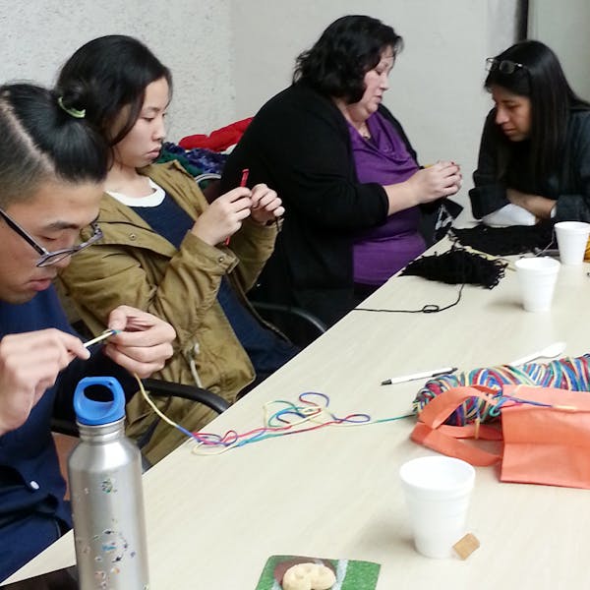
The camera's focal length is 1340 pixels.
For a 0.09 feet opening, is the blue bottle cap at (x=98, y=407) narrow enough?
no
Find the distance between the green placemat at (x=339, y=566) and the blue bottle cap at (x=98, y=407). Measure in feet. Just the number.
1.1
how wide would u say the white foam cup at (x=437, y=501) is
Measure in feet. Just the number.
0.2
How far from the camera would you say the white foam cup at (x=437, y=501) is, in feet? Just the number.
4.7
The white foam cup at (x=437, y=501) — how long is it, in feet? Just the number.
0.4
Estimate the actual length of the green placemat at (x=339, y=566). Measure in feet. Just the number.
0.4
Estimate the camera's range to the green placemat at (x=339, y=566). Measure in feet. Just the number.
4.7
